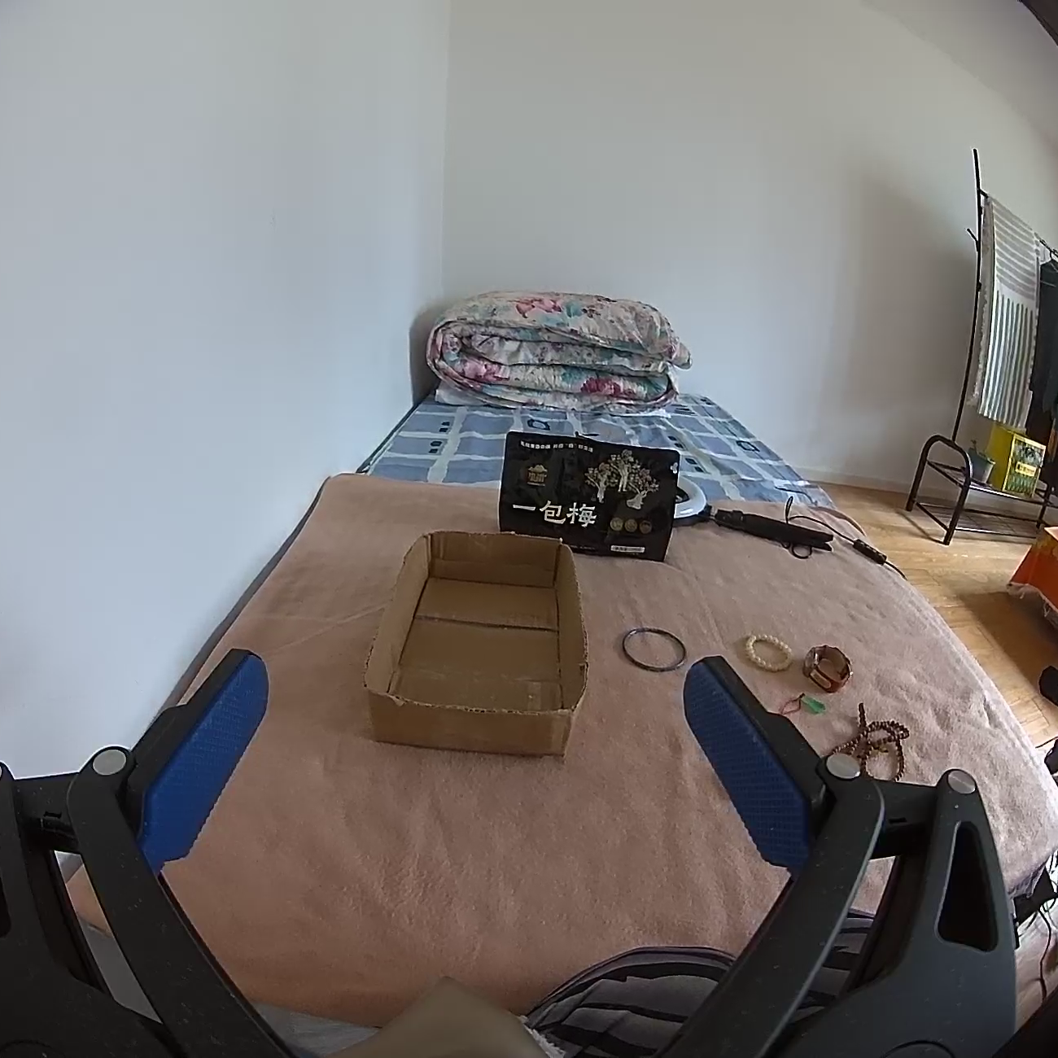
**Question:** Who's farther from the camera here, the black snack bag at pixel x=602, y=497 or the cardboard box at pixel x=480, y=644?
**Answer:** Farther: the black snack bag

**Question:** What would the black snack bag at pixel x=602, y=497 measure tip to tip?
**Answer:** My estimate is 23.4 centimeters.

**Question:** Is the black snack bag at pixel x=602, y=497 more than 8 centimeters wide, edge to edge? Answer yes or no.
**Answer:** yes

